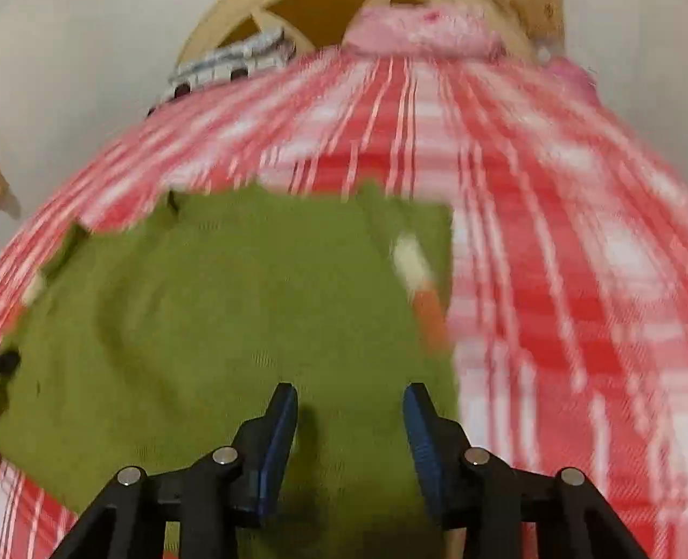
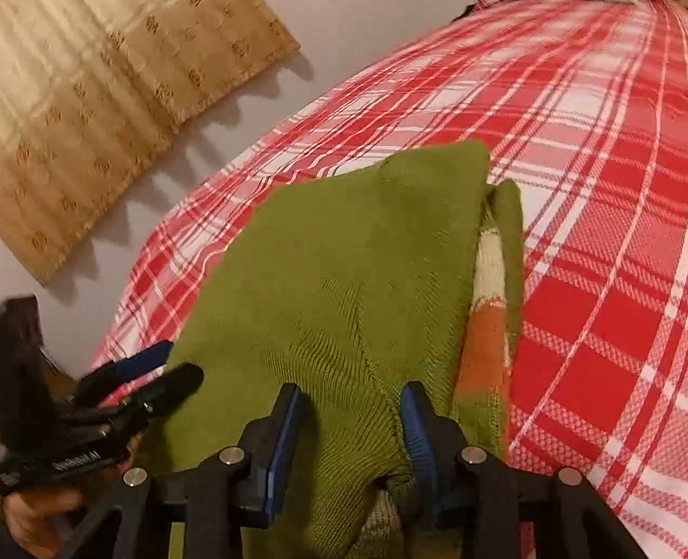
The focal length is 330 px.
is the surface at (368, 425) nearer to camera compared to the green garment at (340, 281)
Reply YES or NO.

YES.

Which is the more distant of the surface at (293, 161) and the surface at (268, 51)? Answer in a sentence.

The surface at (268, 51), it's more distant.

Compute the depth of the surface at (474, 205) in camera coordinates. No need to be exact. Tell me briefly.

Approximately 13 cm.

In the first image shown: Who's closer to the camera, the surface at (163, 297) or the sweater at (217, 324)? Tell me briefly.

Going with the sweater at (217, 324).

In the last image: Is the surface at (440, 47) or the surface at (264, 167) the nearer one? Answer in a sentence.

The nearer one is the surface at (264, 167).

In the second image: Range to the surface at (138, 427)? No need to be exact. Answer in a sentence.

The camera is 13 cm from the surface at (138, 427).

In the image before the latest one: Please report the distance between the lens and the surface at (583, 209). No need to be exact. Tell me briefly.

Approximately 23 cm.

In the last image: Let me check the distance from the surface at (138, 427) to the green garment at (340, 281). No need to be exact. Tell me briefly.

Roughly 13 cm in a straight line.

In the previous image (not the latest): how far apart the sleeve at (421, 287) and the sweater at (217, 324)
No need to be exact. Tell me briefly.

Straight line: 12 cm.

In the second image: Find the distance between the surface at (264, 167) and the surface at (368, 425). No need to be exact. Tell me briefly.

About 42 cm, straight-line.

